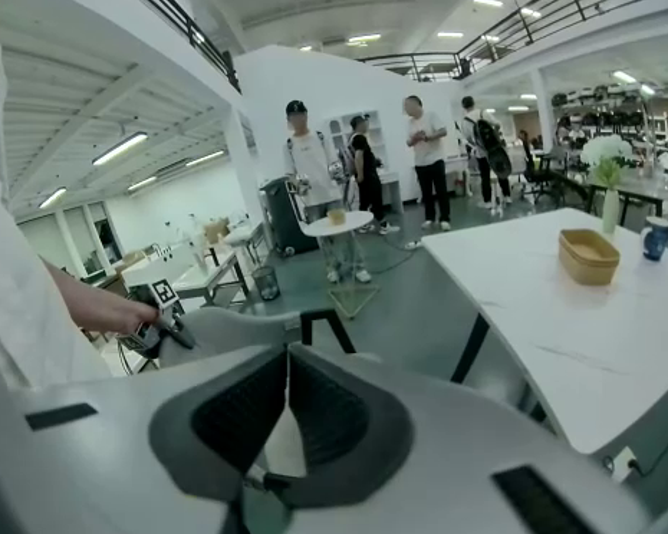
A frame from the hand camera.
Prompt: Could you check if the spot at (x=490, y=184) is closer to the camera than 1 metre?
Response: No

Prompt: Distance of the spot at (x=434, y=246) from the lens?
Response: 0.67 metres

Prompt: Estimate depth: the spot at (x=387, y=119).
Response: 3.46 metres

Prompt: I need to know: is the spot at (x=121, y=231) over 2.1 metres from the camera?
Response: Yes

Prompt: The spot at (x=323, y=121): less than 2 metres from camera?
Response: No

